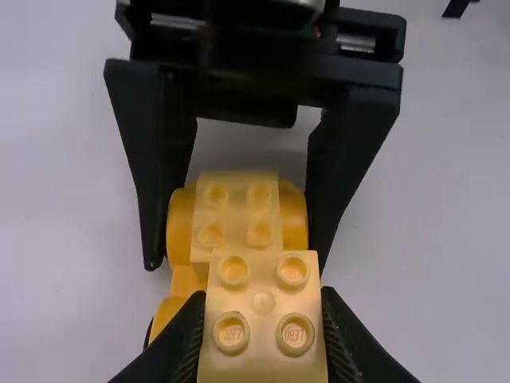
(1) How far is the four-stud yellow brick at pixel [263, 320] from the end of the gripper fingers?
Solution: 1.4 cm
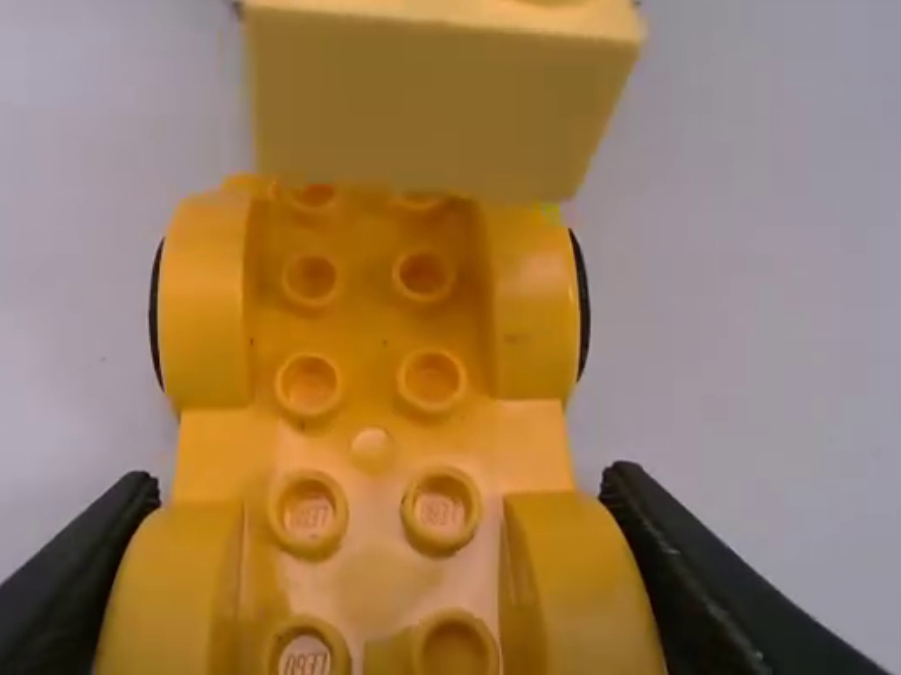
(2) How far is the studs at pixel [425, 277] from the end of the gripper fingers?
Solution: 3.3 cm
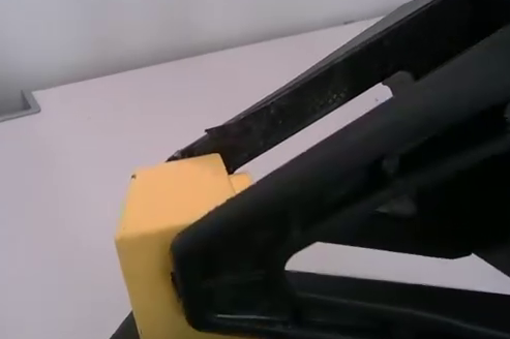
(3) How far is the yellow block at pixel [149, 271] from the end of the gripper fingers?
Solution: 3.9 cm
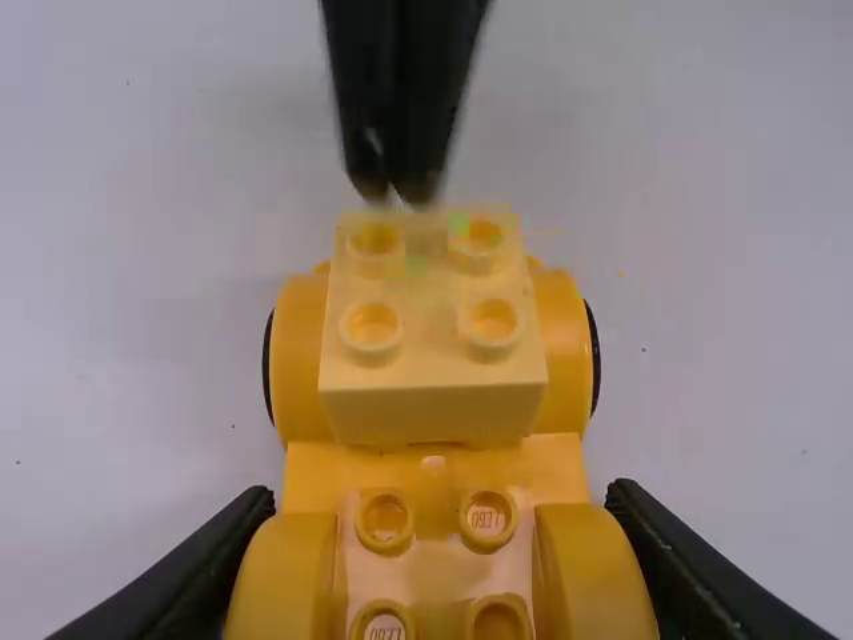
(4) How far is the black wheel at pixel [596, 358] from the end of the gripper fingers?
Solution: 4.1 cm
